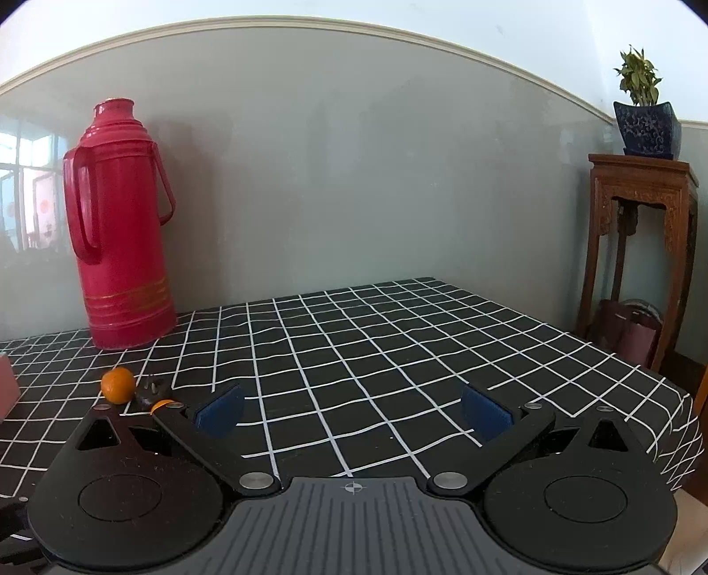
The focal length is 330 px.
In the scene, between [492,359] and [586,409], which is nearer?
[586,409]

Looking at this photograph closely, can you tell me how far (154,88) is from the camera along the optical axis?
16.23 inches

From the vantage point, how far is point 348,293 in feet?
1.921

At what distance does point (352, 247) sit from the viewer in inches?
24.48

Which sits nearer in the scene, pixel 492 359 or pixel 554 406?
pixel 554 406

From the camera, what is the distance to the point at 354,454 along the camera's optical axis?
0.720 feet

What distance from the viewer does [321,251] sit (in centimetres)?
60.3

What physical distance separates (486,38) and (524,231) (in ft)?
1.766

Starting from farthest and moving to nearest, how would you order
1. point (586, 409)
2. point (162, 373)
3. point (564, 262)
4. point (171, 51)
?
point (564, 262) > point (171, 51) > point (162, 373) > point (586, 409)

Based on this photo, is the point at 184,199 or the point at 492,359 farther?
the point at 184,199

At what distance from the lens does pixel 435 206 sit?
66.0cm

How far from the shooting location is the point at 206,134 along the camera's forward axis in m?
0.475

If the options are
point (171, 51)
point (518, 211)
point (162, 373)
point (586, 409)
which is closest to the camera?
point (586, 409)

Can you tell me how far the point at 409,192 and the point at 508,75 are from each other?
1.540 feet

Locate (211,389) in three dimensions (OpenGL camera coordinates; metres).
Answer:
(-0.140, -0.083, -0.301)

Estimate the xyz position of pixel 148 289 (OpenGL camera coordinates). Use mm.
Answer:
(-287, 24, -400)

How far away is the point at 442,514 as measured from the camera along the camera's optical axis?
0.047 metres

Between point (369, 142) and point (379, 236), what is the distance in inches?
7.37

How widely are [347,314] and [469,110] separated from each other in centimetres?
55.2

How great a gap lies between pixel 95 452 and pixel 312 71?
0.651m

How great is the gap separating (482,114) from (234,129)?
55.2 cm

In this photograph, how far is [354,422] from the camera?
254 mm

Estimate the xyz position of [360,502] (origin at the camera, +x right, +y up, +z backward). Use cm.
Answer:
(0.1, -3.5, -5.2)
